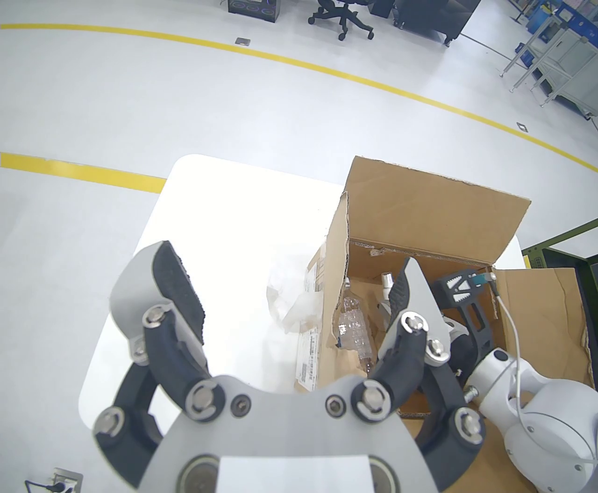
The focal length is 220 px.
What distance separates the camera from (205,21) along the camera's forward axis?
71.55 inches

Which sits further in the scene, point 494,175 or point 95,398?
point 494,175

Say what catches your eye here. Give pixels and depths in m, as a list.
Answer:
- box [421, 210]: 0.331 m

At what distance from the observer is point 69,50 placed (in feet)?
4.73

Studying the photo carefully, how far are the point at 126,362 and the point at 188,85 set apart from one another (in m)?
1.79

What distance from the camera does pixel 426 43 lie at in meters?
2.40

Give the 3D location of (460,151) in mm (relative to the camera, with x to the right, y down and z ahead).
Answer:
(1378, -789, 1742)

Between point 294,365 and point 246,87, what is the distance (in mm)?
1844

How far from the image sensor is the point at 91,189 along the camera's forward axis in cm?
109.3

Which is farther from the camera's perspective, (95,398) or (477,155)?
(477,155)

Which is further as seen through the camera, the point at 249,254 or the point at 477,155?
the point at 477,155

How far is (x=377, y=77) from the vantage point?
1.92m

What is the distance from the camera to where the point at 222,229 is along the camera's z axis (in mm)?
493

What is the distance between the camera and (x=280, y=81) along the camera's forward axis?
5.463 feet

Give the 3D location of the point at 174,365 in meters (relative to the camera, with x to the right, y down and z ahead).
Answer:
(-0.038, 0.038, 0.070)

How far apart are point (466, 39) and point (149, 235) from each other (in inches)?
177.00

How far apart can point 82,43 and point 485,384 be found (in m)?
2.84

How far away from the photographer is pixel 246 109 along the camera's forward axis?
4.898 feet
